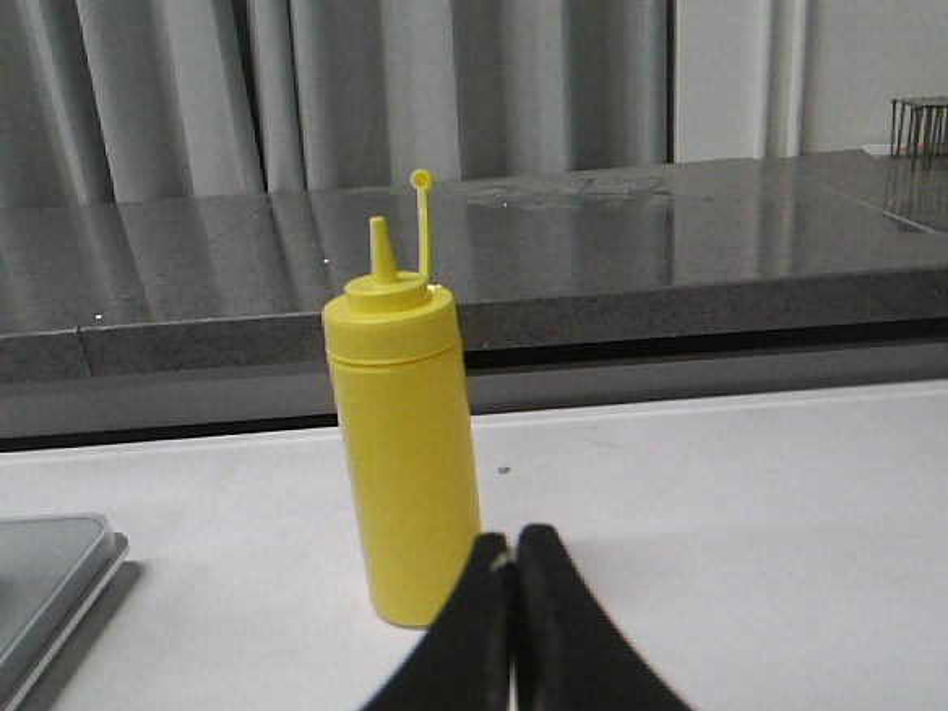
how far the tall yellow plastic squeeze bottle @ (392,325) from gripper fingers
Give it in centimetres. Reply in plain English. 22.8 centimeters in a straight line.
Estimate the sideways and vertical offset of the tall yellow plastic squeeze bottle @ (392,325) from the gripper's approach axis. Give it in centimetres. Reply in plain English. You'd move 5.3 centimeters left and 2.7 centimeters down.
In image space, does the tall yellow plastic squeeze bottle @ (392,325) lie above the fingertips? Yes.
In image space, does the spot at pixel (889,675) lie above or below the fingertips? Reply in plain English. In the picture, the spot at pixel (889,675) is below the fingertips.
